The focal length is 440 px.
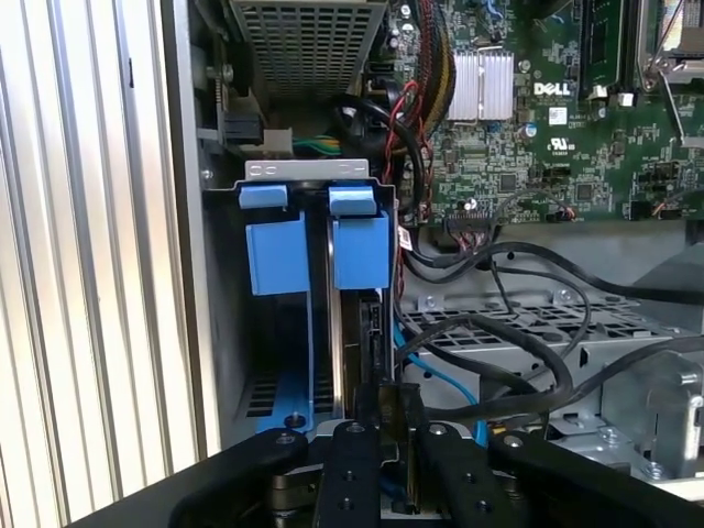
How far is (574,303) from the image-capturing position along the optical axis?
0.32 meters

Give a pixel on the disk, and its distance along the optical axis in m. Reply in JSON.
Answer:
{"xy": [360, 253], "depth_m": 0.158}

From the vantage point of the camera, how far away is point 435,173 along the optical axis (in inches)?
11.72

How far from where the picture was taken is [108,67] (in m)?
0.28

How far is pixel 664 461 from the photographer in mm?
197

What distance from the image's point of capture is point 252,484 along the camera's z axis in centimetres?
9.4

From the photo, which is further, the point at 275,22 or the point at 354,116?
the point at 354,116

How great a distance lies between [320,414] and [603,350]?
162mm

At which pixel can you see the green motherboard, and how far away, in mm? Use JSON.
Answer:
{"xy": [550, 133], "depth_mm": 303}

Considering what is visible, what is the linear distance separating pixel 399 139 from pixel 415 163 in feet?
0.05

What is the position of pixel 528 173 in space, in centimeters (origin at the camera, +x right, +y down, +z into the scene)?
(12.4, -6.8, 30.4)

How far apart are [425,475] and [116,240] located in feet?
0.90

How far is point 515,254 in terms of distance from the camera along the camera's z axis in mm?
328

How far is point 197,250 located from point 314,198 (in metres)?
0.05

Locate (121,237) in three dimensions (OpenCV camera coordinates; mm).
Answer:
(-158, -23, 298)

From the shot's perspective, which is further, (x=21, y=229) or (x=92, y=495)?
(x=92, y=495)

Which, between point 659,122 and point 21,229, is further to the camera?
point 659,122

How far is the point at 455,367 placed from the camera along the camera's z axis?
0.748 feet

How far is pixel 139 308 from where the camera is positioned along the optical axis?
305 mm
